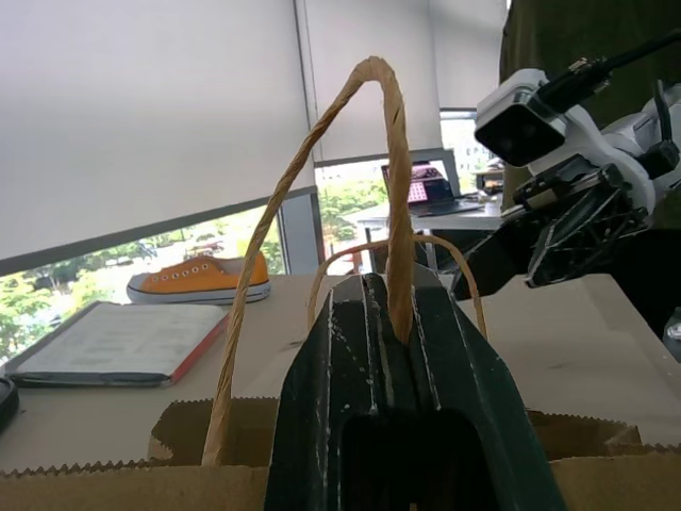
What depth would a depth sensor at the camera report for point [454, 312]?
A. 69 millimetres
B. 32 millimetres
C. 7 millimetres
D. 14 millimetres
A. 69 millimetres
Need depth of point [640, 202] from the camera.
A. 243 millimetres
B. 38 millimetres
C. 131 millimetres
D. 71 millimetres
A. 243 millimetres
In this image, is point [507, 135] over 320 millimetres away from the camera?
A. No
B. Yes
A. No
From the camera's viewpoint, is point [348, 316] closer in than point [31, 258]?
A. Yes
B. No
A. Yes
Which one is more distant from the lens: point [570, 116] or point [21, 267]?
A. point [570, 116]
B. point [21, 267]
B. point [21, 267]
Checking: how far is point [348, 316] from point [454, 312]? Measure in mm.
18 millimetres.
